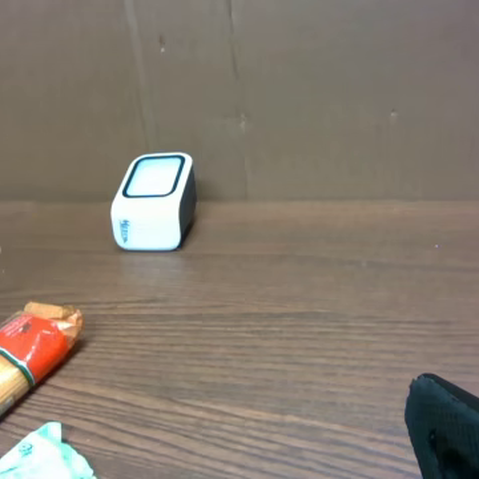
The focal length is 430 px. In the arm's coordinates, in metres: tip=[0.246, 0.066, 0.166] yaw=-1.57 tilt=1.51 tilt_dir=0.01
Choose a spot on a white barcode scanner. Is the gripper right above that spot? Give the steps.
White barcode scanner: pixel (153, 206)
Spot straight below the gripper: below the image
Offset right in the image: about -0.074 m
Offset up in the image: about 0.408 m
Image right, in the arm's axes = (cos(yaw), sin(yaw)) = (cos(-1.57), sin(-1.57)) = (0.001, -1.000)
Image up, in the arm's axes = (-sin(yaw), cos(yaw)) = (1.000, 0.001)
Move = offset right * image right + offset up * image up = -0.074 * (0.001, -1.000) + 0.408 * (1.000, 0.001) = (0.408, 0.074) m
Goal = tip + move = (0.246, 0.066) + (0.408, 0.074) = (0.654, 0.140) m
Length of the move = sqrt(0.408^2 + 0.074^2) = 0.415 m
Lined up (within 0.02 m)? 0.415 >= 0.02, so no
